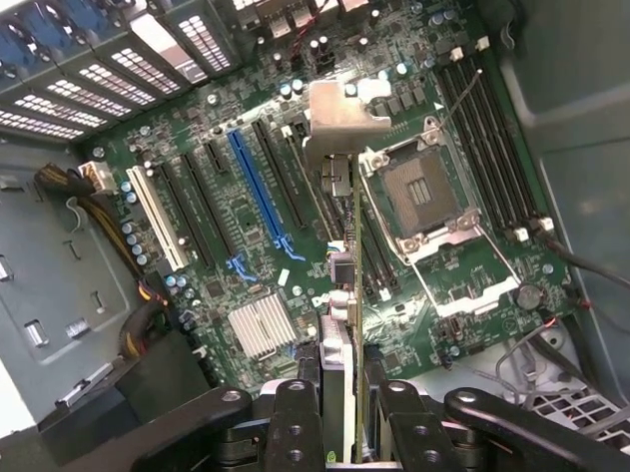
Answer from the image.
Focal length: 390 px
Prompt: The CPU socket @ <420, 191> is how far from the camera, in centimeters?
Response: 31.0 cm.

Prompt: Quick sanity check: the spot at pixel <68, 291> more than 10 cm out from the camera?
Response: Yes.

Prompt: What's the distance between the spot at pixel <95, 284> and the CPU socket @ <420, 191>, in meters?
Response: 0.248 m.

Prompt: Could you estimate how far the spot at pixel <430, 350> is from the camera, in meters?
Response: 0.325 m.

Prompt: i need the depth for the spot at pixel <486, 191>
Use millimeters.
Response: 304 mm.

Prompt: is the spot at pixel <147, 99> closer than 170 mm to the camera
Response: No.

